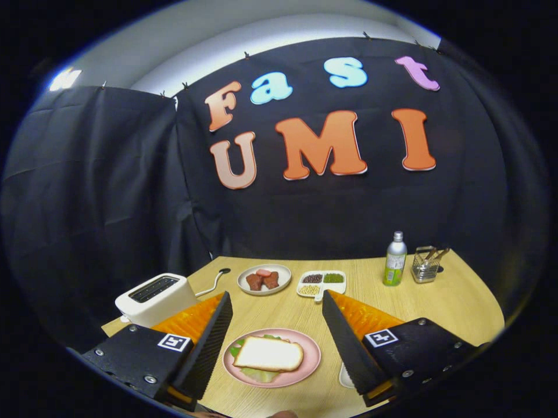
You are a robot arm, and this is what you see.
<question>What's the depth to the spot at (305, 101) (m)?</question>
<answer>0.745 m.</answer>
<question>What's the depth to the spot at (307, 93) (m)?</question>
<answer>0.730 m.</answer>
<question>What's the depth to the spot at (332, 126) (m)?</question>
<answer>0.723 m.</answer>
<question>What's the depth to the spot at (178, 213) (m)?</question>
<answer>1.097 m.</answer>
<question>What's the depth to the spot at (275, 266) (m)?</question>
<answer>0.744 m.</answer>
